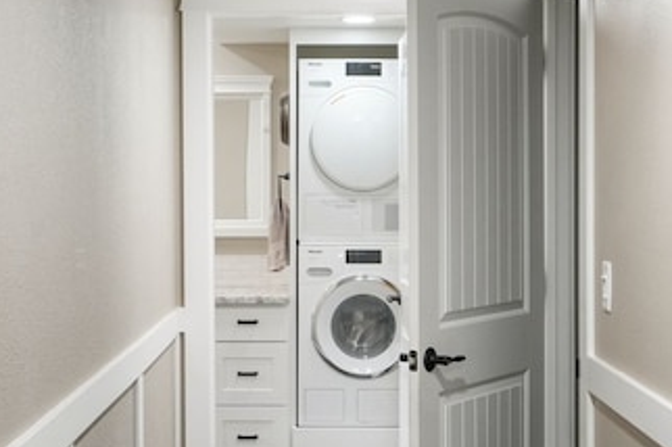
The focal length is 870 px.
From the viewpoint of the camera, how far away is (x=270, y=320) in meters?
4.20

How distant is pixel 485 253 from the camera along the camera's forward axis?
2694 mm

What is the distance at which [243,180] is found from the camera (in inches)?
189

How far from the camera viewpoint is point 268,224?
4781mm

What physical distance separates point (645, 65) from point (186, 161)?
1839mm

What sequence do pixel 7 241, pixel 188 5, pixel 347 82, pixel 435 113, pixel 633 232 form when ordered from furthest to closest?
pixel 347 82 > pixel 188 5 > pixel 435 113 > pixel 633 232 > pixel 7 241

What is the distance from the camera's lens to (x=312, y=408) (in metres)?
4.17

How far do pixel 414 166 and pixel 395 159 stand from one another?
1669 mm

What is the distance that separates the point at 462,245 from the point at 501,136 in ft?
1.24

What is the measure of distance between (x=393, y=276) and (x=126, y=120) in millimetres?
2040

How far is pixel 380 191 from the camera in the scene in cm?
417

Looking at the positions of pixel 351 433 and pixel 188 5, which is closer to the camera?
pixel 188 5

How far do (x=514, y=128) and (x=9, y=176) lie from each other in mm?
1684

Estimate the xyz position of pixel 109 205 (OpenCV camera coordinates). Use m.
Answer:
(-0.59, -0.05, 2.24)

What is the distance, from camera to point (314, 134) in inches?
163

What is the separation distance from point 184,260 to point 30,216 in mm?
1696

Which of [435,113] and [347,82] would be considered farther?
[347,82]

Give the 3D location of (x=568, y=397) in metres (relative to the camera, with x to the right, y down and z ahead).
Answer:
(0.79, 0.59, 2.97)

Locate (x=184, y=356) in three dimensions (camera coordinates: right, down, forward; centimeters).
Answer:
(-58, 51, 334)

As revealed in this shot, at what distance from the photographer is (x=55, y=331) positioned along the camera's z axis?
179 cm

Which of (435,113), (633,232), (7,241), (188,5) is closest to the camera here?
(7,241)

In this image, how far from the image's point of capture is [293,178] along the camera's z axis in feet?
13.6

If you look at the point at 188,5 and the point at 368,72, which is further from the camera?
the point at 368,72
